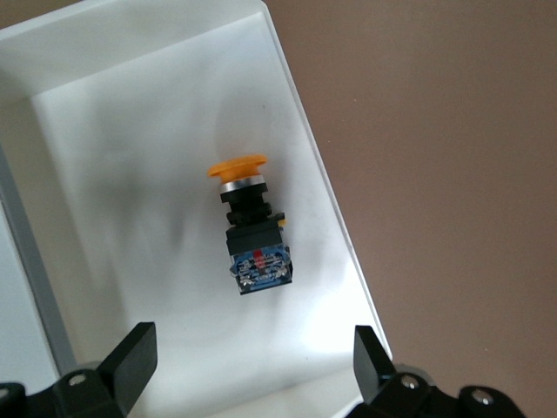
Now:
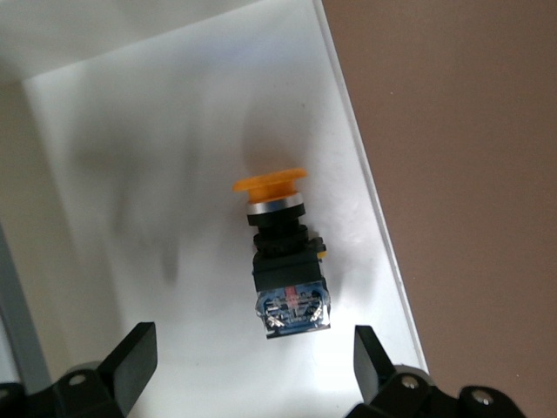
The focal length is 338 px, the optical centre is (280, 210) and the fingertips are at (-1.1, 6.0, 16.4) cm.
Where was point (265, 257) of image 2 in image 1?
[236, 227]
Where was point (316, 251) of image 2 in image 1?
[276, 219]
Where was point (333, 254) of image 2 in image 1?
[294, 226]
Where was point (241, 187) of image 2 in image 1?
[213, 171]
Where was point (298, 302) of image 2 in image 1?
[264, 262]
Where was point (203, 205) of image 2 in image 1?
[185, 192]
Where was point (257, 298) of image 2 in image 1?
[230, 261]
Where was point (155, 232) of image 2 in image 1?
[146, 221]
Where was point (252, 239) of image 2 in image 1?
[226, 215]
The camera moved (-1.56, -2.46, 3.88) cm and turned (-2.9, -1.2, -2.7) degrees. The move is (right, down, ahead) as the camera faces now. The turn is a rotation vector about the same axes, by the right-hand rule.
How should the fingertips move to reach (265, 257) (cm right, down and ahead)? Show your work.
Match in image 1: (236, 227)
Lens distortion: small
Without the rotation = (236, 227) rotated by (2.9, 1.2, 2.7) degrees = (243, 208)
Shift in y = 208 - 257 = -49 px
Pixels from centre = 208 - 210 = -2 px
Depth = (focal length * move down - pixels from centre * move ahead) / shift = (338 * (-2.46) - (-2) * 3.88) / (-49) = (-831.48 - (-7.76)) / (-49) = -823.72 / (-49) = 16.8 cm
Right of the camera = (x - centre x) * depth / focal length = (265 - 280) * 16.8 / 338 = -0.7 cm
Down from the camera = (y - centre y) * depth / focal length = (257 - 210) * 16.8 / 338 = 2.3 cm
Offset = (right, down, depth) - fingertips = (-0.7, 2.3, 16.8) - (-1.1, 6.0, 16.4) = (0.4, -3.7, 0.4) cm
Would the fingertips close on that exact spot? no
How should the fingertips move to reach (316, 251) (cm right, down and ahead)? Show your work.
Match in image 1: (276, 219)
Lens distortion: small
Without the rotation = (276, 219) rotated by (2.9, 1.2, 2.7) degrees = (283, 202)
Shift in y = 202 - 251 = -49 px
Pixels from centre = 202 - 210 = -8 px
Depth = (focal length * move down - pixels from centre * move ahead) / shift = (338 * (-2.46) - (-8) * 3.88) / (-49) = (-831.48 - (-31.04)) / (-49) = -800.44 / (-49) = 16.3 cm
Right of the camera = (x - centre x) * depth / focal length = (316 - 280) * 16.3 / 338 = 1.7 cm
Down from the camera = (y - centre y) * depth / focal length = (251 - 210) * 16.3 / 338 = 2.0 cm
Offset = (right, down, depth) - fingertips = (1.7, 2.0, 16.3) - (-1.1, 6.0, 16.4) = (2.8, -4.0, -0.1) cm
Would the fingertips close on that exact spot? no
